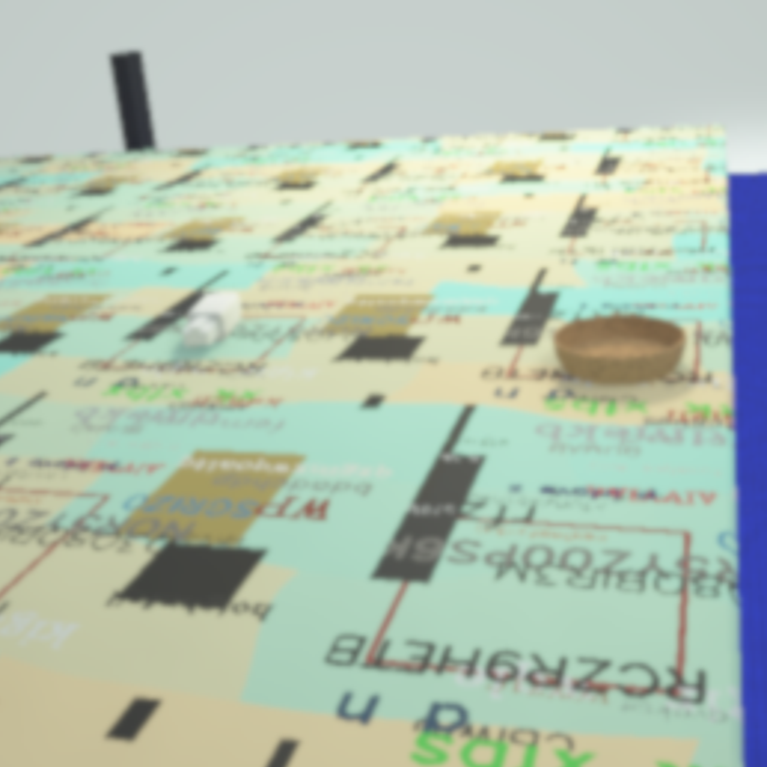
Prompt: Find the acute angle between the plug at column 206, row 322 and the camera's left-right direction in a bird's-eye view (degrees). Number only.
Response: 83

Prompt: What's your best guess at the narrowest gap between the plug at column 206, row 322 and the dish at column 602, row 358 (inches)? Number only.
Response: 6.0

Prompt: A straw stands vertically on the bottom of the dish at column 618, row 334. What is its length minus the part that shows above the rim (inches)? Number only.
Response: 0.4

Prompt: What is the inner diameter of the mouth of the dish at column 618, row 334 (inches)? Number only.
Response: 1.9

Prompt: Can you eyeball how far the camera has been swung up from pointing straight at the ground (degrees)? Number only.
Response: 69

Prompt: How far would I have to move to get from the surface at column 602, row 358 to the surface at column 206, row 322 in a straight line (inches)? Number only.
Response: 7.2

